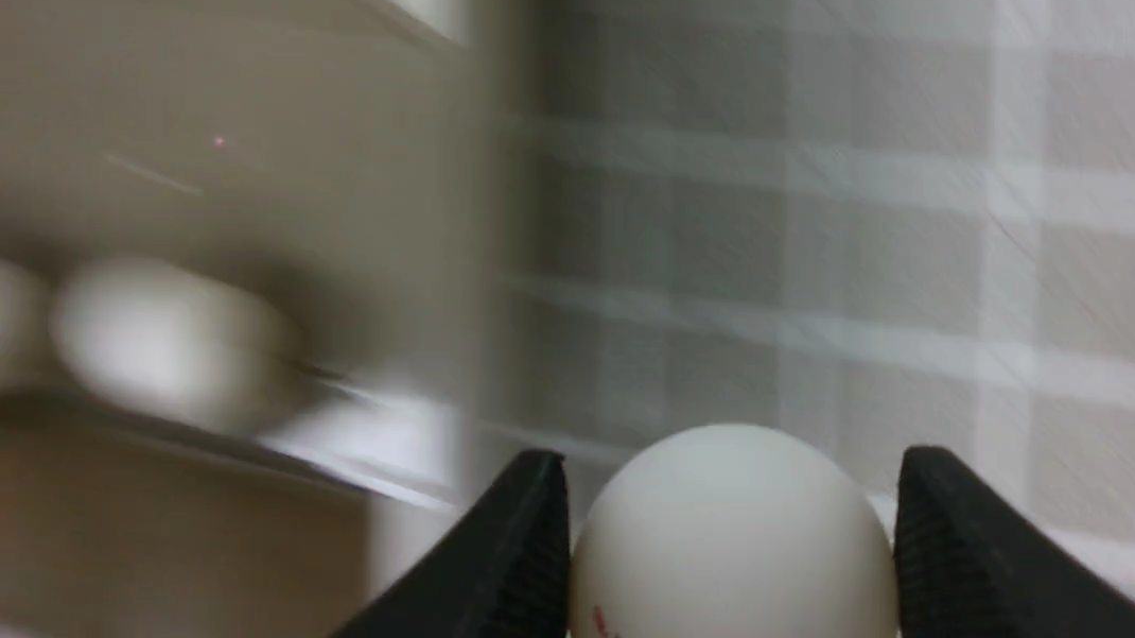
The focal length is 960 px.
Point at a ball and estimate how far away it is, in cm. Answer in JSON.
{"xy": [172, 342], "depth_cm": 25.7}
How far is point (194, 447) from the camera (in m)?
0.287
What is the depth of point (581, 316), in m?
0.261
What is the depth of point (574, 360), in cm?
26.3
